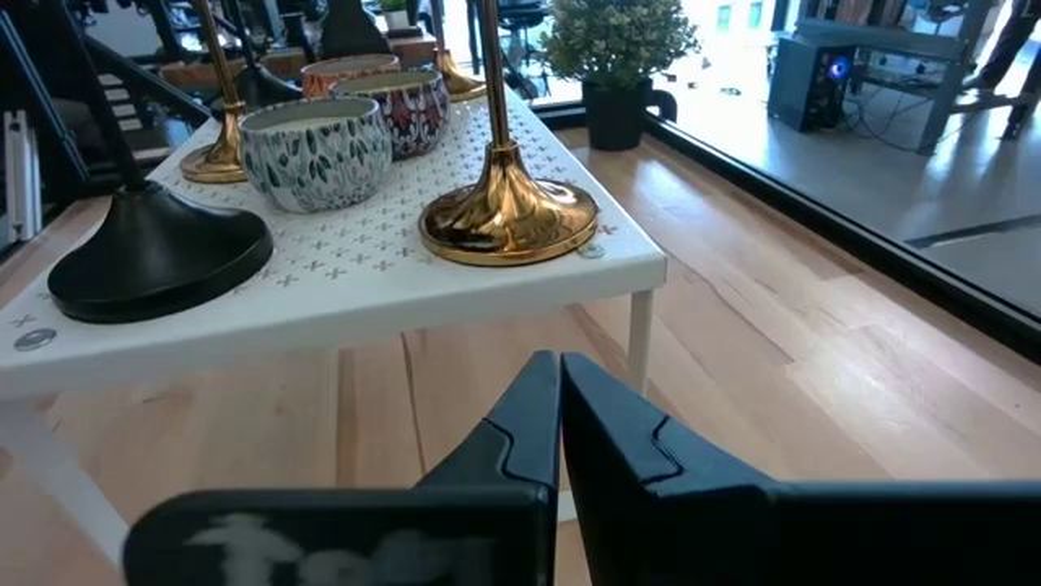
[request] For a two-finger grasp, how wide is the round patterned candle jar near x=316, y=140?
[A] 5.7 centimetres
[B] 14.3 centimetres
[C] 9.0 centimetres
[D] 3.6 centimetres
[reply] [A] 5.7 centimetres
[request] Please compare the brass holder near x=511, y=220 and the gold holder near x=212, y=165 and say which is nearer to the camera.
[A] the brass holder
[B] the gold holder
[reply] [A] the brass holder
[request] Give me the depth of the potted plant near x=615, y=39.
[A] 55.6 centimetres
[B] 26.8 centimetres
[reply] [A] 55.6 centimetres
